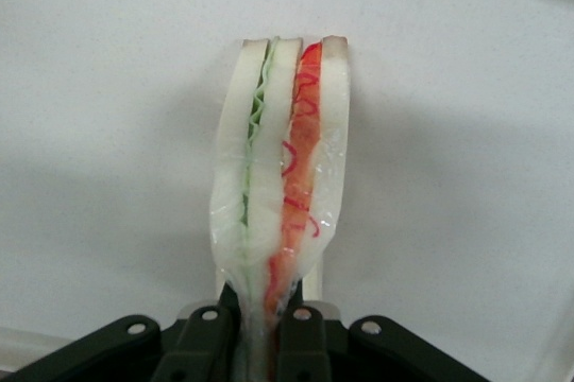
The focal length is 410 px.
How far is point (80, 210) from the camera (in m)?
0.21
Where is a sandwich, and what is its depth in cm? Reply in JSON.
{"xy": [281, 210], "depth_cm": 12.9}
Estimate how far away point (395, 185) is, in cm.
20.9
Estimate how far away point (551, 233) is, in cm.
21.7
